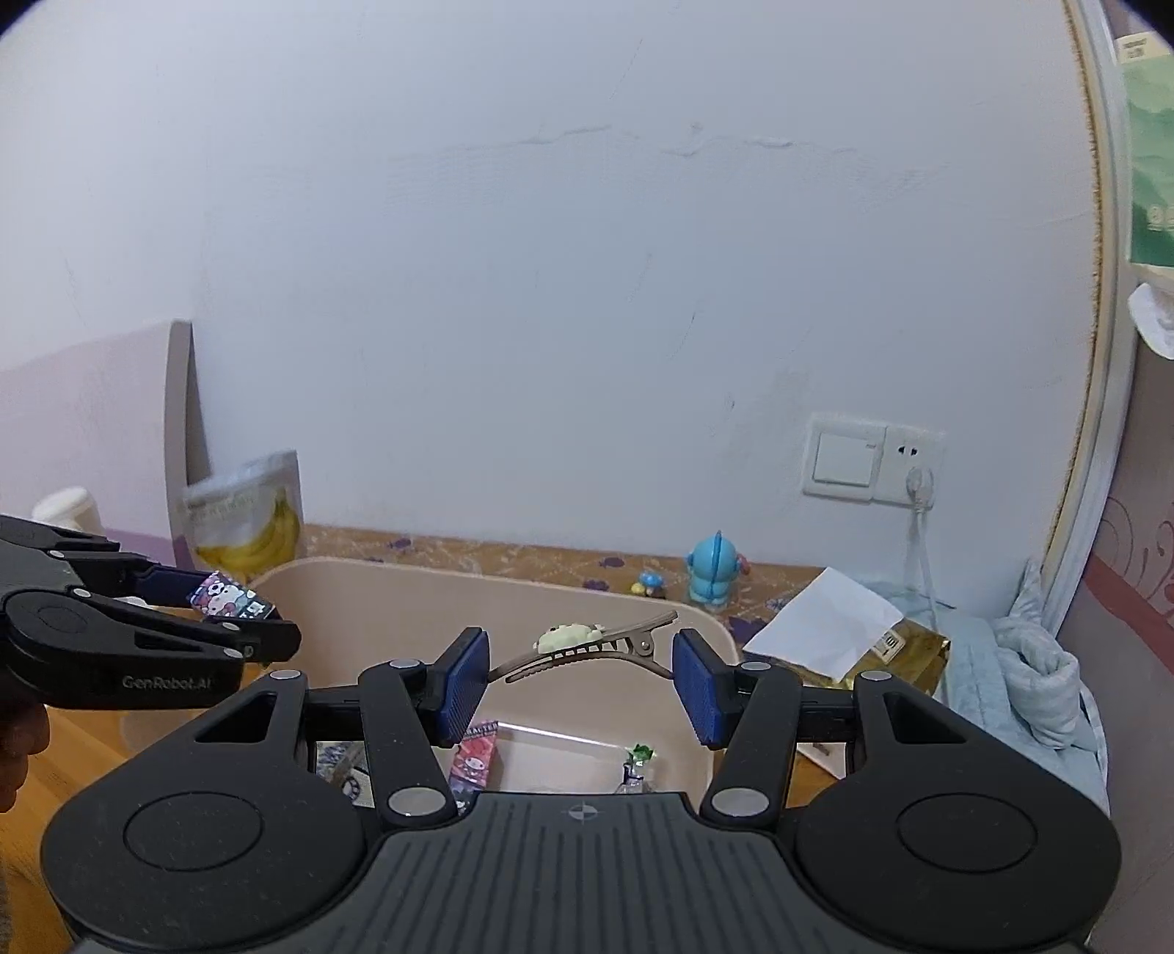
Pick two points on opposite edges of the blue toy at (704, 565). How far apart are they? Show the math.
Actual size ≈ 5.3 cm
Edge pixels: (685, 557), (734, 579)
Size in pixels = sqrt((734 - 685)^2 + (579 - 557)^2) = 54 px
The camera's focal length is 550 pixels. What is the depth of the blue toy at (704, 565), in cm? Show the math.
Distance from the camera = focal length * actual size / size in pixels = 550 * 5.3 / 54 = 54.0 cm
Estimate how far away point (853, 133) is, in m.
0.410
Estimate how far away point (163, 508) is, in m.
0.578
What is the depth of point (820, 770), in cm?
32.7
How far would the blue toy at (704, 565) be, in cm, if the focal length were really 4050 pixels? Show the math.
Distance from the camera = focal length * actual size / size in pixels = 4050 * 5.3 / 54 = 397.5 cm
